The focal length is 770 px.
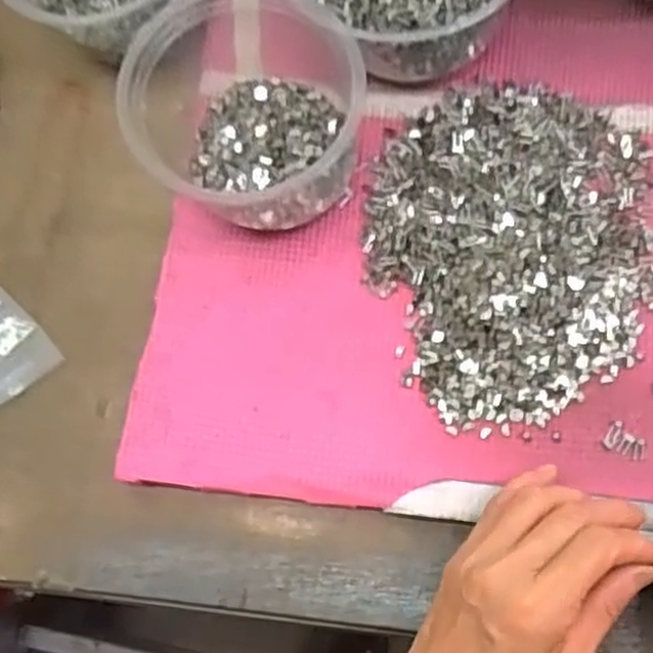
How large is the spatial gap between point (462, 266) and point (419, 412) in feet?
0.256

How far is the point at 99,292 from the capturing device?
482 millimetres

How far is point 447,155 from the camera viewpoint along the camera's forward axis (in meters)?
0.447

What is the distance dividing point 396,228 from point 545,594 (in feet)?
0.720

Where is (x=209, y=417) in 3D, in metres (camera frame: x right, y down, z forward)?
(-0.057, 0.049, 0.419)

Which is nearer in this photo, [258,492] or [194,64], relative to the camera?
[258,492]

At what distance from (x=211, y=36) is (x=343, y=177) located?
12.3 centimetres

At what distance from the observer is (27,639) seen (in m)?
0.939

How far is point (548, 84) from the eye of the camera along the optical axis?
1.488ft

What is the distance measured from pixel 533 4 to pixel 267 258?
206 millimetres

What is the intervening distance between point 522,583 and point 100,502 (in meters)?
0.239

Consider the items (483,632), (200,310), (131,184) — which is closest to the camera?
(483,632)

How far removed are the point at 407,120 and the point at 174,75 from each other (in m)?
0.120

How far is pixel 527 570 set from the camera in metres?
0.293

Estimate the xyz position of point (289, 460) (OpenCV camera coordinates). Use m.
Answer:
(-0.018, 0.069, 0.402)

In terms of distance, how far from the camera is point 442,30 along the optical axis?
1.392ft

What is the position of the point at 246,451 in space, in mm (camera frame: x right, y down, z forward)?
(-39, 65, 408)

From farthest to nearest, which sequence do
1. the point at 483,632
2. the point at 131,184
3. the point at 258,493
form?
1. the point at 131,184
2. the point at 258,493
3. the point at 483,632

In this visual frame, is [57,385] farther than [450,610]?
Yes

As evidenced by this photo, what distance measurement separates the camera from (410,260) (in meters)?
0.423

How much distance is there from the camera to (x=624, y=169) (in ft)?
1.389

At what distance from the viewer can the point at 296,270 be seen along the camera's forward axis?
17.59 inches

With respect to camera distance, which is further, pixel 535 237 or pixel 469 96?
pixel 469 96
